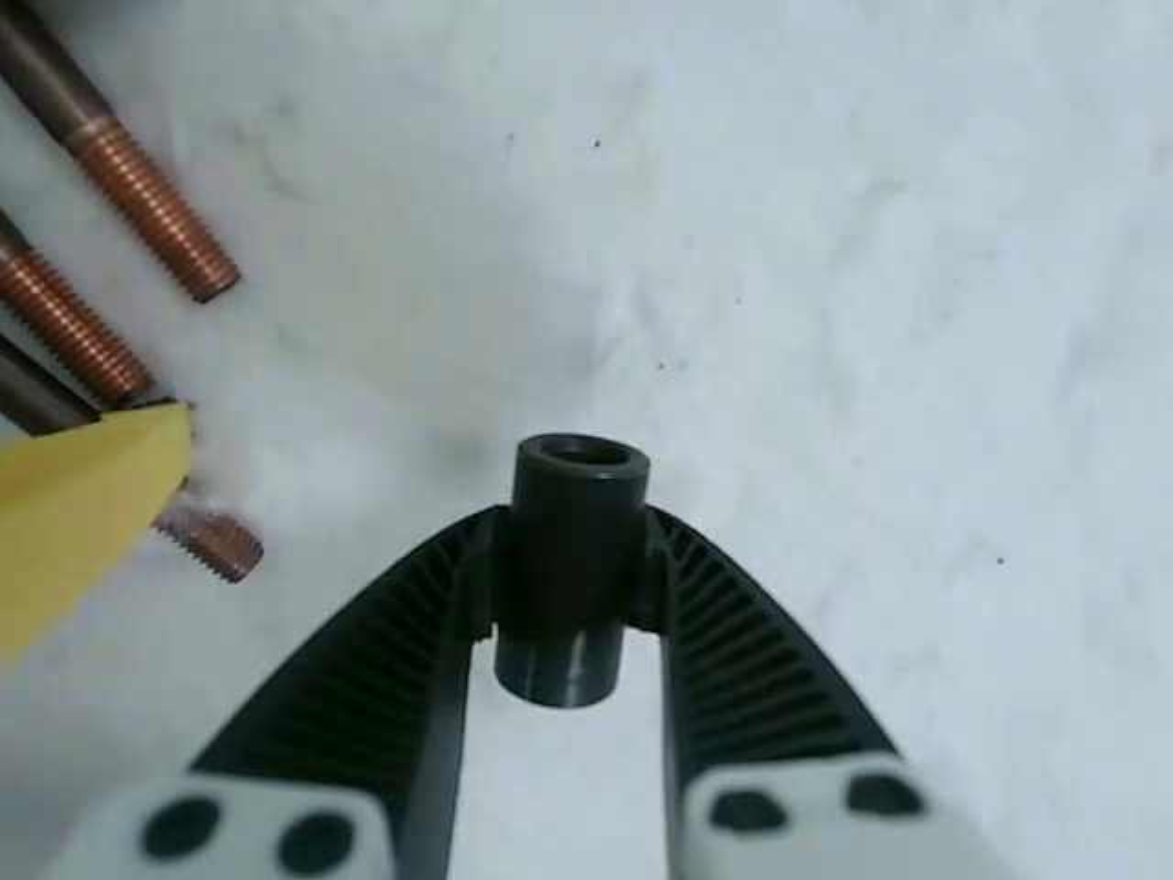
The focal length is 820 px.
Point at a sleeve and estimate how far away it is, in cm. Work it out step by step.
Position in the image: (572, 596)
Endpoints: (570, 435), (570, 708)
Size in pixels = 708 - 435 = 273 px
Physical size: about 4.2 cm
Depth = focal length * physical size / size in pixels = 820 * 4.2 / 273 = 12.6 cm
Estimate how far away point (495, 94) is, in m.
0.135
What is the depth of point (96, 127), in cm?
12.4
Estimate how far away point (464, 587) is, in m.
0.112
